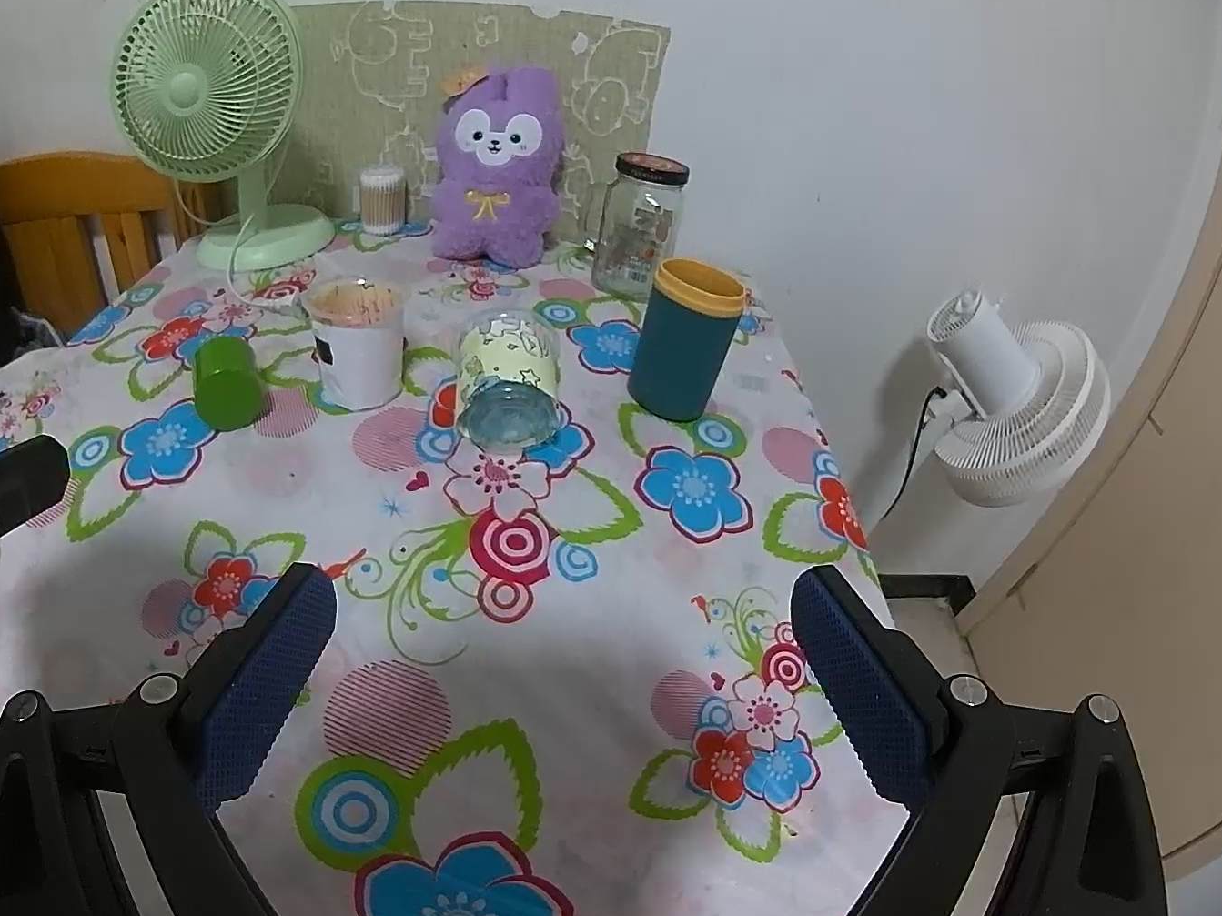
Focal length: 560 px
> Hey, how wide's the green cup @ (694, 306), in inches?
2.4 inches.
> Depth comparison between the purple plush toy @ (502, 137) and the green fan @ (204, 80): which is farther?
The purple plush toy.
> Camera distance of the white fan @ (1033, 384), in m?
0.525 meters.
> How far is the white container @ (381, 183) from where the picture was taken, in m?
0.588 meters.
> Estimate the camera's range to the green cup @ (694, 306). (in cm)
35.5 centimeters.
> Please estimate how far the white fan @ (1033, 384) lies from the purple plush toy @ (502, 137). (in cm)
70.4 centimeters.
